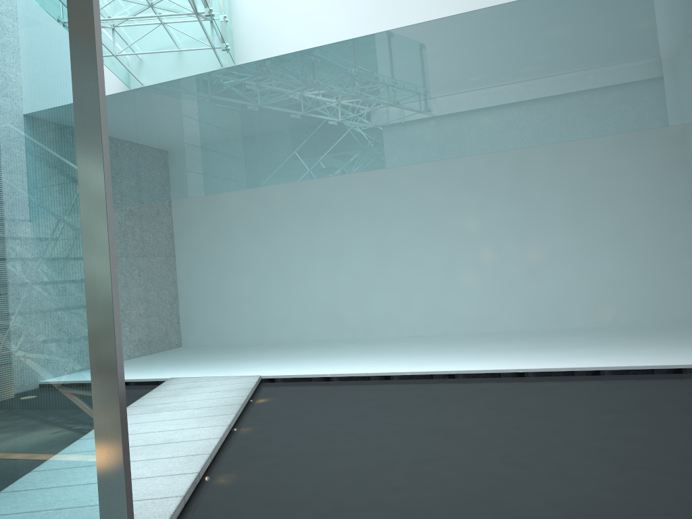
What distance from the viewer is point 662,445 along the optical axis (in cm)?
257

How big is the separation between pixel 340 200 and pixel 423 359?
2710 millimetres

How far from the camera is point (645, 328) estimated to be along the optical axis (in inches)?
227

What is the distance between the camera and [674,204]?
5999 millimetres

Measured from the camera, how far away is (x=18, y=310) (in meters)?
1.85

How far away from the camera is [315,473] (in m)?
2.60

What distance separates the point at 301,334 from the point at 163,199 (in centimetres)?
275

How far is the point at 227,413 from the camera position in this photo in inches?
145

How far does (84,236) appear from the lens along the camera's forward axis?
5.79ft

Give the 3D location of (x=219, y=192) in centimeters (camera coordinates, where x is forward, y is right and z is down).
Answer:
(518, -110, -40)

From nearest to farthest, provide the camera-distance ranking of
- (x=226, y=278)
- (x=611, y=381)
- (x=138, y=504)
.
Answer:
(x=138, y=504), (x=611, y=381), (x=226, y=278)

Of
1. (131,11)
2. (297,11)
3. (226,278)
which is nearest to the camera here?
(131,11)

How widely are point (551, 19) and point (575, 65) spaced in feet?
1.23

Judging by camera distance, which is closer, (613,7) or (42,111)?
(42,111)

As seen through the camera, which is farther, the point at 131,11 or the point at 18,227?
the point at 131,11

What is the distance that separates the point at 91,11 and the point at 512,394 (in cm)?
314

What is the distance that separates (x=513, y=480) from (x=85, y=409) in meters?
1.57

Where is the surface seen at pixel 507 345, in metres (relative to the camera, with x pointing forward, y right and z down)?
(5.46, 1.47, 0.98)

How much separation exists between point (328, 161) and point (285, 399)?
1886mm

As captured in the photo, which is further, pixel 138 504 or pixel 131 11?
pixel 131 11

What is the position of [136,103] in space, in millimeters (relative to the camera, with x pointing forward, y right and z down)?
(5512, -1931, -1249)

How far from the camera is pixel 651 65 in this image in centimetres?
403

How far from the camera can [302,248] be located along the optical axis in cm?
741
